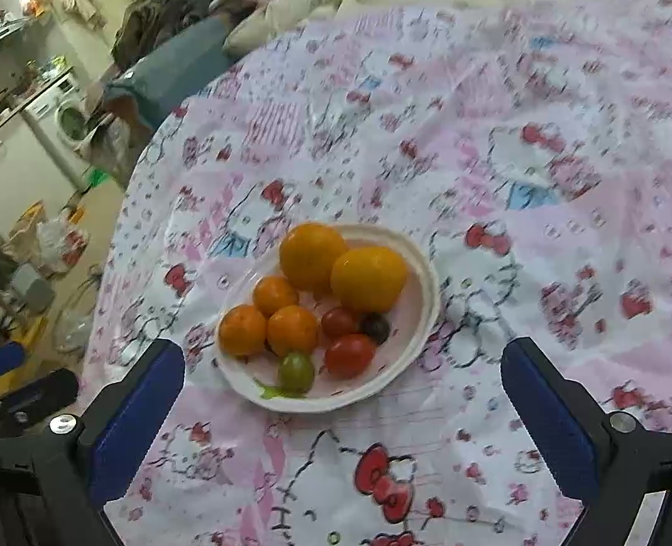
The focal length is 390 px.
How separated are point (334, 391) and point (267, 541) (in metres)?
0.127

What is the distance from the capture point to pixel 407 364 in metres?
0.261

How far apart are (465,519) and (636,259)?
231 mm

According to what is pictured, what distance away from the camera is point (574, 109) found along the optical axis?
1.184 ft

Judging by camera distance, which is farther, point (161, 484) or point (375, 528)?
point (161, 484)

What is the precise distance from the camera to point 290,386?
0.288 metres

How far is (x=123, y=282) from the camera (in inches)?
19.37

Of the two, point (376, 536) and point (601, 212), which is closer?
point (376, 536)

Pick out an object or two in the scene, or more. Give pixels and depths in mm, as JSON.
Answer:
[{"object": "plate", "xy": [421, 336], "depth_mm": 274}]

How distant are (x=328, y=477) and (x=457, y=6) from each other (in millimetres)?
901

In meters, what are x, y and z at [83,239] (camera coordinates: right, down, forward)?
(-1.346, -0.143, 1.750)

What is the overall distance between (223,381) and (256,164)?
334 mm

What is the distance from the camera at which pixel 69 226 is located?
1725 millimetres

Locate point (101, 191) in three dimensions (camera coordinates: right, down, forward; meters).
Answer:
(-1.566, -0.500, 2.208)

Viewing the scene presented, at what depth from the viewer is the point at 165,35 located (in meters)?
0.750

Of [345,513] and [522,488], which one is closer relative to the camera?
[522,488]

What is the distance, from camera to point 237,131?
1.891 ft

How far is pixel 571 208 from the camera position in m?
0.298
